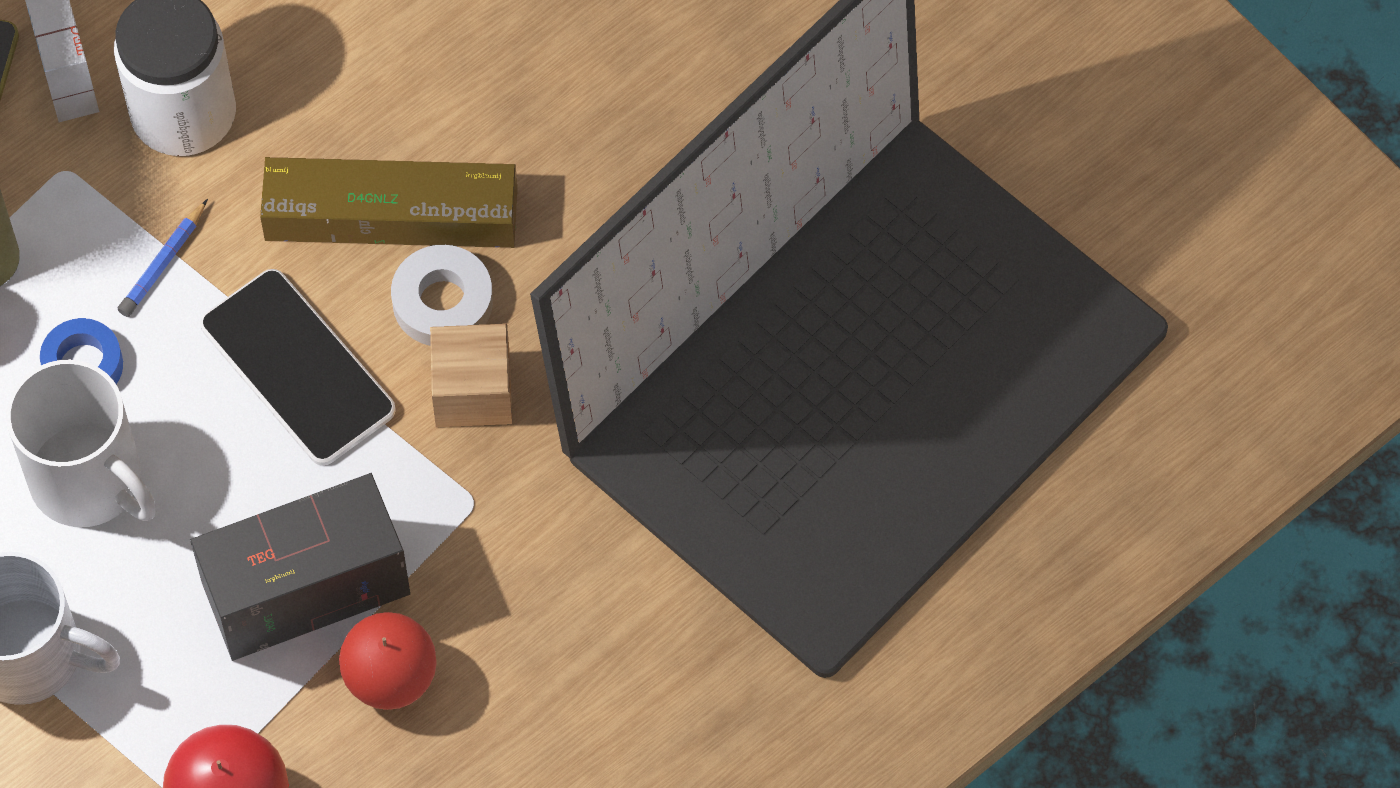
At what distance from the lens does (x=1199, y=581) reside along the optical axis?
2942mm

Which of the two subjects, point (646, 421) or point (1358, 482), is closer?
point (646, 421)

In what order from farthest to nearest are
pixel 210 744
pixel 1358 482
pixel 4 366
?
1. pixel 1358 482
2. pixel 4 366
3. pixel 210 744

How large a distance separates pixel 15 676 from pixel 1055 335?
748mm

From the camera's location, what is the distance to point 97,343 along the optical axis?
9.845 feet

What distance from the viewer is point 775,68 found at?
2.845 m

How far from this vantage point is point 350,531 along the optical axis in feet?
9.411

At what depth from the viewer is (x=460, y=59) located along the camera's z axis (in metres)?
3.109

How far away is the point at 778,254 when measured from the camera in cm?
302.9

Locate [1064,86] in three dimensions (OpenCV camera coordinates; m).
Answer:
(0.260, -0.220, 3.100)

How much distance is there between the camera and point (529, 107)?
3093mm

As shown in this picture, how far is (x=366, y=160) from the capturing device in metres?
3.031

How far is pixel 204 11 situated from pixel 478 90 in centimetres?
21.8

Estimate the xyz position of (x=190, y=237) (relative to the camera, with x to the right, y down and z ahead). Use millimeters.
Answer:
(-358, -110, 3049)

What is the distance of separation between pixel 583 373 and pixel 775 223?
0.191 meters

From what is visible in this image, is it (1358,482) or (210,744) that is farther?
(1358,482)

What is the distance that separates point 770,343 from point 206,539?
42.0 cm
